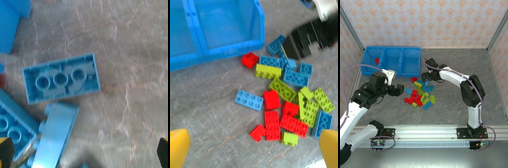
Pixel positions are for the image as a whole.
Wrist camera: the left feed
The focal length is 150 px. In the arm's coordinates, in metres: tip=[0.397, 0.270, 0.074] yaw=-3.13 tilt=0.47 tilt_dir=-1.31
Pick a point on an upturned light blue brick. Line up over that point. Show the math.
Upturned light blue brick: at (61, 78)
Going straight down, the gripper lands at: (92, 124)
Offset right in the picture: about -0.024 m
Offset up in the picture: about 0.044 m
Picture right, in the arm's axes = (cos(yaw), sin(yaw)) = (cos(-3.13), sin(-3.13)) = (-1.000, -0.012)
Picture up, in the arm's axes = (-sin(yaw), cos(yaw)) = (0.012, -1.000)
Move = offset right * picture right + offset up * picture up = -0.024 * (-1.000, -0.012) + 0.044 * (0.012, -1.000) = (0.025, -0.044) m
Goal = tip + move = (0.397, 0.270) + (0.025, -0.044) = (0.422, 0.226) m
Distance to move = sqrt(0.025^2 + (-0.044)^2) = 0.051 m
Lined up to begin with (within 0.02 m)? 0.051 >= 0.02, so no
